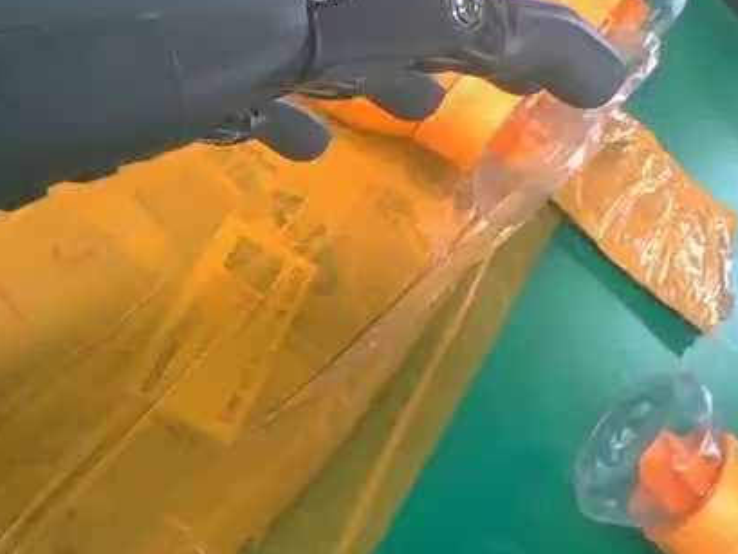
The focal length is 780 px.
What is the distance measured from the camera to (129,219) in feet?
0.82

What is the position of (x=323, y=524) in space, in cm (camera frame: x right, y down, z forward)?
(-1.3, 7.4, 23.0)

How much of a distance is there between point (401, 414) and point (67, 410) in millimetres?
106

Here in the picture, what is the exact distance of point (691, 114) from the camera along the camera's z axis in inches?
20.58

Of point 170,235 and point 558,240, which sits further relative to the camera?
point 558,240

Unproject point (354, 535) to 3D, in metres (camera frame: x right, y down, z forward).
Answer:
(-0.004, 0.078, 0.233)

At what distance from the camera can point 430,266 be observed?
0.31 m

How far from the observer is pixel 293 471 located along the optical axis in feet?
0.77

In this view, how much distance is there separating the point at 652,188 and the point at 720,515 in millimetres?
222

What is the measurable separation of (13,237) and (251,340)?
0.07 metres

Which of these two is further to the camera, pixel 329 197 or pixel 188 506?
pixel 329 197

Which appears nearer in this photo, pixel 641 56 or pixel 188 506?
pixel 188 506

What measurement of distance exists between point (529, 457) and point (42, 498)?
16.6 centimetres

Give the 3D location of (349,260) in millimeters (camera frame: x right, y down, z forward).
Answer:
(-7, -6, 285)

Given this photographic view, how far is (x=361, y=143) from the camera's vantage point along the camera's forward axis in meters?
0.32

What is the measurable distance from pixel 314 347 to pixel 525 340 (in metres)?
0.10

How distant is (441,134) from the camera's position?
330mm

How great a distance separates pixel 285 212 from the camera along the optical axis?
0.924 feet

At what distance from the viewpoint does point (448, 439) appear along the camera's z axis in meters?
0.27

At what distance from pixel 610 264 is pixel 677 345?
5.2 cm

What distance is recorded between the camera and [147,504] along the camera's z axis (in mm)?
206
